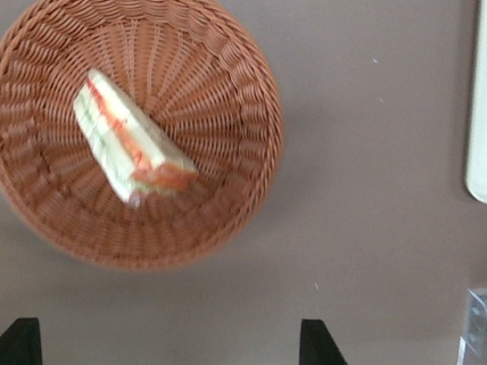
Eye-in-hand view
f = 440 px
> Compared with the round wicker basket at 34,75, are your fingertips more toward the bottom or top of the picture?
The fingertips are nearer the bottom of the picture than the round wicker basket at 34,75.
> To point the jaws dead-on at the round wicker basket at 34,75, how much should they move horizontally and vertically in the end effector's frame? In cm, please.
In the gripper's own frame, pointing the fingers straight at the round wicker basket at 34,75 calls for a shift of 16.0 centimetres to the left and 11.4 centimetres up.
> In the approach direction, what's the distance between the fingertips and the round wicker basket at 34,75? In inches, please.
Moving straight along its axis, the tool tip reaches the level of the round wicker basket at 34,75 after 12.0 inches.
